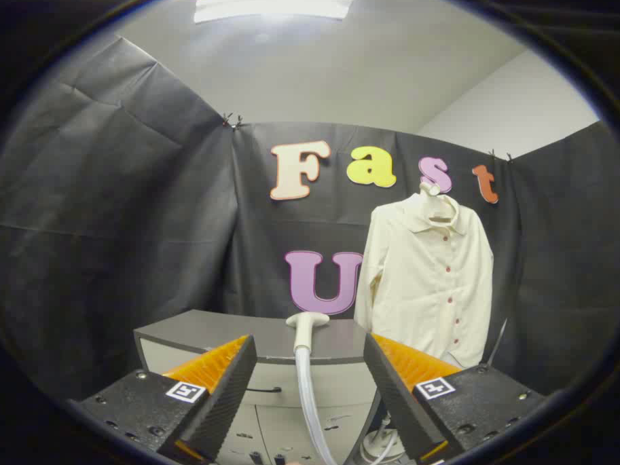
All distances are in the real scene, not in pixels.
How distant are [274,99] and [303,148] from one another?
1.526 metres

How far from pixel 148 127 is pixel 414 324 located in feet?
3.263

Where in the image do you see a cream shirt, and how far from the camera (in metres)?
(429, 276), 0.511 metres

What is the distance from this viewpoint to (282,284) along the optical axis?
2.825 ft

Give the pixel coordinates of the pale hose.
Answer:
[310, 411]

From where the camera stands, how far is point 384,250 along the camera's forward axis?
20.92 inches

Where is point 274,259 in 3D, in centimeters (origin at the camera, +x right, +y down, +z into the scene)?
(-14.2, 12.4, 87.6)

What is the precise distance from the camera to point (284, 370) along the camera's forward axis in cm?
31.0

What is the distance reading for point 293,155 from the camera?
37.69 inches

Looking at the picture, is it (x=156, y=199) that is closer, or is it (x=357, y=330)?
(x=357, y=330)

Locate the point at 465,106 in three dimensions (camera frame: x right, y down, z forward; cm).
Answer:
(161.7, -156.7, 152.8)

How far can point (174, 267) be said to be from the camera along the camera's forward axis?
61.0 centimetres

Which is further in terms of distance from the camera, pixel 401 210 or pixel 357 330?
pixel 401 210

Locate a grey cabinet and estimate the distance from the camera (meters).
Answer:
[201,330], 0.425 meters

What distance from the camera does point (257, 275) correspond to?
85.6cm

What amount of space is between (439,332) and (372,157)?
88.6 cm

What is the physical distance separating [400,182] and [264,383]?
1018mm

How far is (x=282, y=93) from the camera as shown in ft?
6.022

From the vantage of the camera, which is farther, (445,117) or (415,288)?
(445,117)

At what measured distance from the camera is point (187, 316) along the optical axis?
21.07 inches
